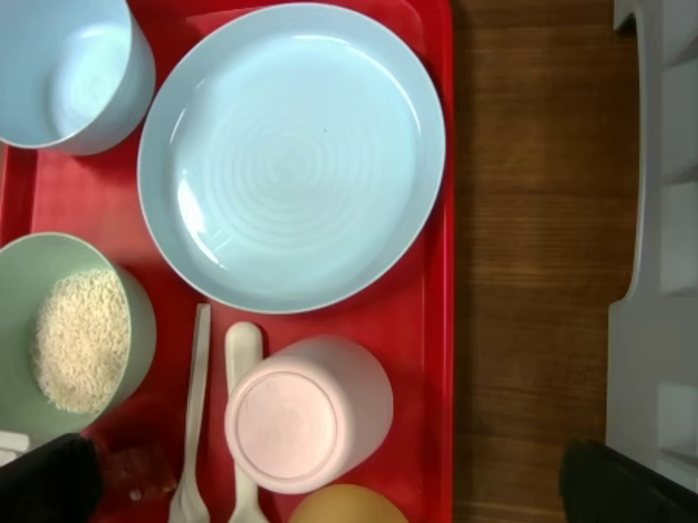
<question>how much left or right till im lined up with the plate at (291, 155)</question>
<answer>left by 2.5 centimetres</answer>
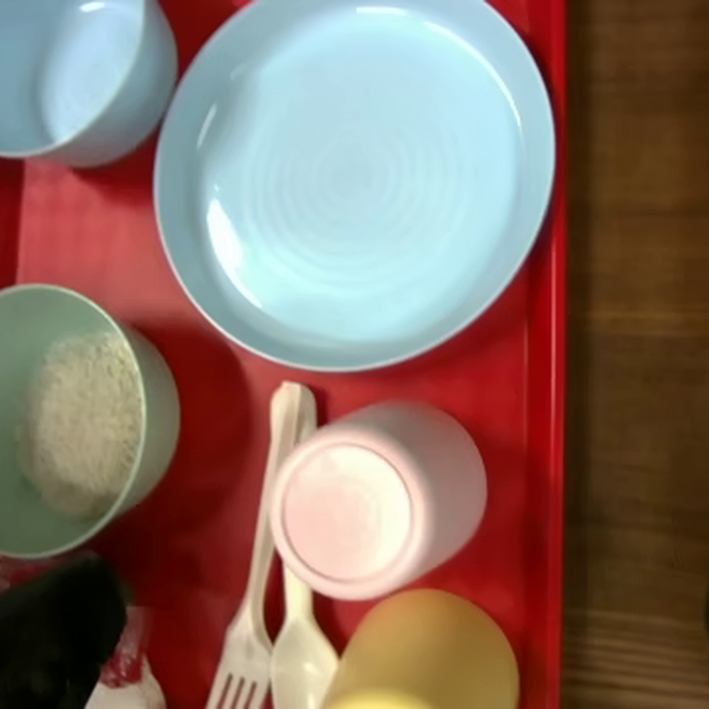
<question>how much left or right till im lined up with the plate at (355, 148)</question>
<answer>left by 2.9 centimetres</answer>
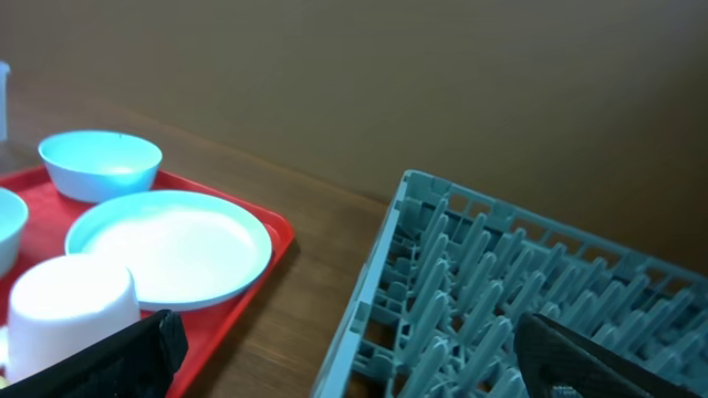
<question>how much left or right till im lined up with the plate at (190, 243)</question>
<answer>left by 17.5 centimetres</answer>
